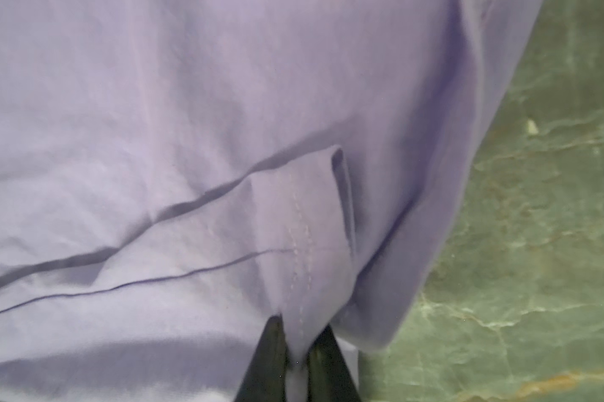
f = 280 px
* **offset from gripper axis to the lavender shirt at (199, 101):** left by 3.5 cm; up by 6.2 cm
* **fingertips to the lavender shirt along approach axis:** 3.6 cm
